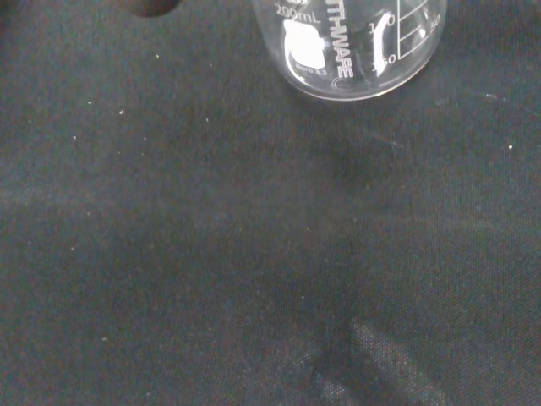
1. If you measured straight from the point at (505, 69) to the point at (91, 37) with a ruler, what would you get, in cm? Round it. Tell me briefly.
The distance is about 16 centimeters.
2. What's the distance from my viewpoint to the point at (522, 178), in cm? Round it. Tell me briefly.
I'd estimate 16 centimeters.
3. The point at (91, 37) and the point at (329, 146): which is further from the camera? Tell me briefly.
the point at (91, 37)
4. am i right that the point at (133, 42) is further from camera than the point at (505, 69)
Yep
5. What is the distance between the camera and the point at (312, 275), in cm? Round it. Tell me briefly.
Its depth is about 16 centimeters.
